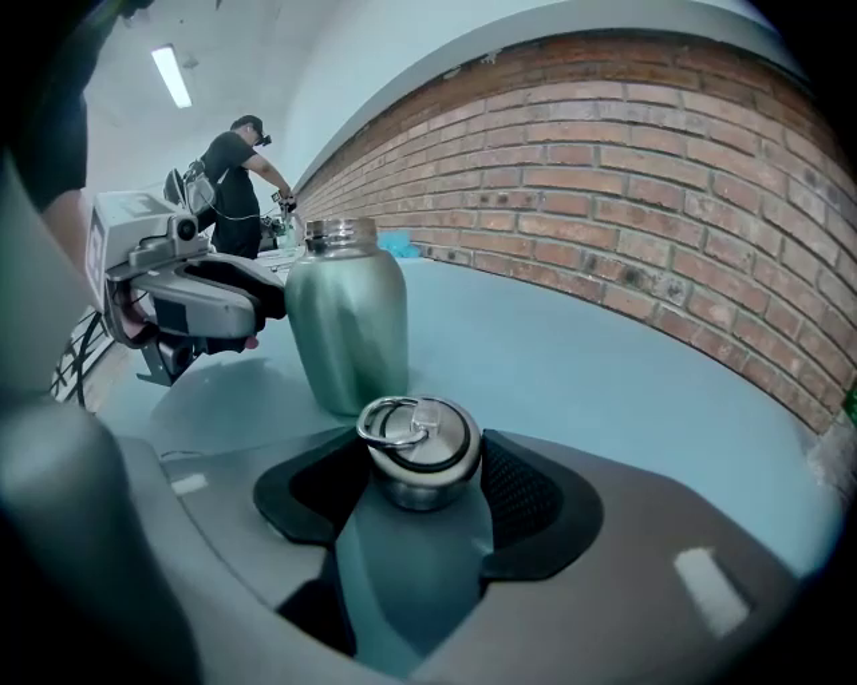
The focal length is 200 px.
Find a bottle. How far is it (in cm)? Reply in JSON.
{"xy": [346, 328], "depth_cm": 9.5}
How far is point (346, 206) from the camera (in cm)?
111.1
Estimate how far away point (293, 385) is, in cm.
15.2
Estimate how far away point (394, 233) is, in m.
0.686
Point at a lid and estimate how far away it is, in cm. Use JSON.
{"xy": [419, 448], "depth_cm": 7.1}
